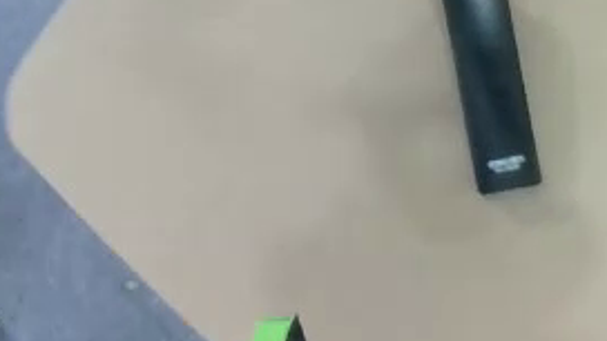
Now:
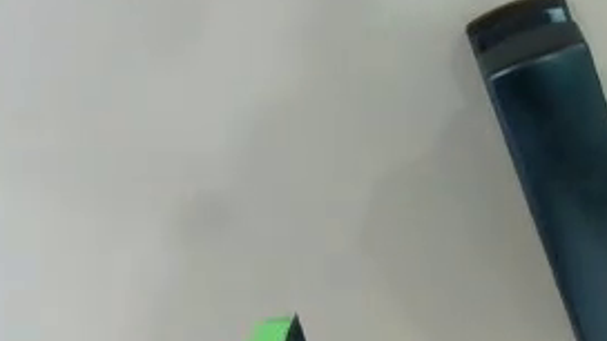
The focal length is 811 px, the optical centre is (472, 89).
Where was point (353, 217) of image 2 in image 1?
[345, 75]
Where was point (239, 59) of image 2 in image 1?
out of view
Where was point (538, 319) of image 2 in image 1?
[453, 167]
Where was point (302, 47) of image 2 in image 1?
out of view
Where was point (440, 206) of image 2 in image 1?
[401, 76]
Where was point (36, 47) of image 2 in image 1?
out of view
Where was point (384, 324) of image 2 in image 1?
[350, 153]
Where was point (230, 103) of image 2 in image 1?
out of view
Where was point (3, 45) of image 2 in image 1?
out of view
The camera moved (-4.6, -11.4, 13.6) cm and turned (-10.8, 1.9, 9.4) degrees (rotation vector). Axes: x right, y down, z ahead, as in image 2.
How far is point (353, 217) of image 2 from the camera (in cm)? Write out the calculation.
Match in image 1: (345, 75)
Lens distortion: small
With the camera's turn undone = (345, 75) rotated by (10.8, -1.9, -9.4) degrees = (301, -56)
Disparity in y = -56 − 217 = -273 px
Pixels from centre = -56 − 89 = -145 px
Depth = (focal length × move down − pixels from centre × move ahead) / disparity = (811 × (-11.4) − (-145) × 13.6) / (-273) = (-9245.4 − (-1972)) / (-273) = -7273.4 / (-273) = 26.6 cm
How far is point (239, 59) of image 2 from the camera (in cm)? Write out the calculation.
Match in image 1: out of view, so can't triangulate
Depth ≈ 25.7 cm
